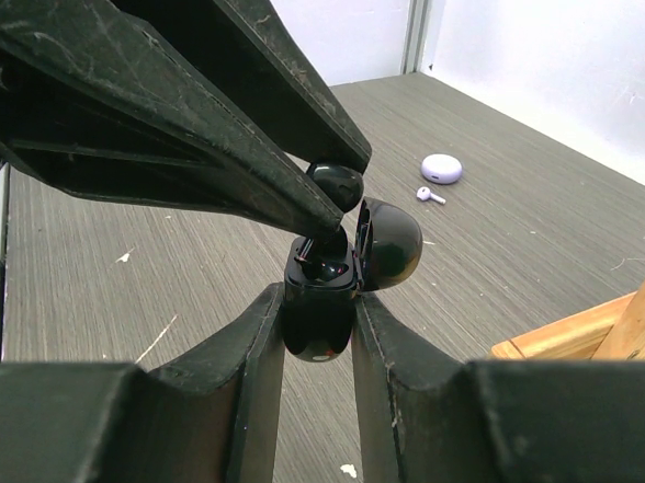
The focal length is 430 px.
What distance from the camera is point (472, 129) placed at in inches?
25.41

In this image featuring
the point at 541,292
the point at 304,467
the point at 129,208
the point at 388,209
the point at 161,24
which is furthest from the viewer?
the point at 129,208

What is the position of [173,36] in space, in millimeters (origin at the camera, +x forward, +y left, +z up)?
(100, 35, 48)

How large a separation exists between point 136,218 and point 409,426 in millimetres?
455

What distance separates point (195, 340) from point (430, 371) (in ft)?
0.960

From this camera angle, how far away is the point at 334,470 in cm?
26.3

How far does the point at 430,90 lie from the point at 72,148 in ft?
2.492

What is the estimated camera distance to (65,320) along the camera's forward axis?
0.347 m

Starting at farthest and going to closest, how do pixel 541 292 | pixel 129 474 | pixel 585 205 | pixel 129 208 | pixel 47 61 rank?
1. pixel 585 205
2. pixel 129 208
3. pixel 541 292
4. pixel 47 61
5. pixel 129 474

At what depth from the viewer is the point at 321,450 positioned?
0.894 feet

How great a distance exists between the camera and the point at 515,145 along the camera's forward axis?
2.001ft

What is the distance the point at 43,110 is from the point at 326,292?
3.08 inches

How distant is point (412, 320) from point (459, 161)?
0.954 ft

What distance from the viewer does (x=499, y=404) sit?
0.105 feet

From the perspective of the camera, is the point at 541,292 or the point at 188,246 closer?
the point at 541,292

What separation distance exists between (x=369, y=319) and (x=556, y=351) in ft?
0.768

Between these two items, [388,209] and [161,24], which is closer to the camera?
[161,24]

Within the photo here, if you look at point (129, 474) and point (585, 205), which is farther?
point (585, 205)

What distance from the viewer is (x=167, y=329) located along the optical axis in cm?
34.3

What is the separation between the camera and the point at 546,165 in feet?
1.859

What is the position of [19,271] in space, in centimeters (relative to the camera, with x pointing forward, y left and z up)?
(38.8, 27.5, -2.7)

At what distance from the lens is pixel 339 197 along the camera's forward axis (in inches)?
4.61

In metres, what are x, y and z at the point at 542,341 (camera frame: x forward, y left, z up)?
(0.279, -0.144, -0.065)
